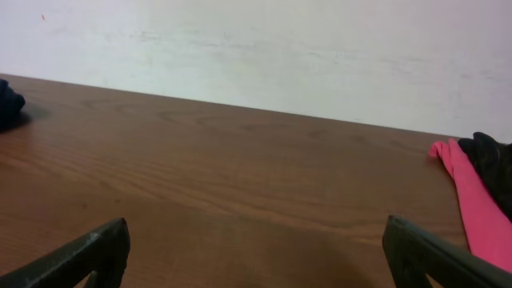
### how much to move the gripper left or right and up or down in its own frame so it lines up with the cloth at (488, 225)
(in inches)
The gripper should go 11.7 in to the right and 6.3 in down.

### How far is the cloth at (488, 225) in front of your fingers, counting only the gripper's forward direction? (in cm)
About 18.4 cm, forward only.

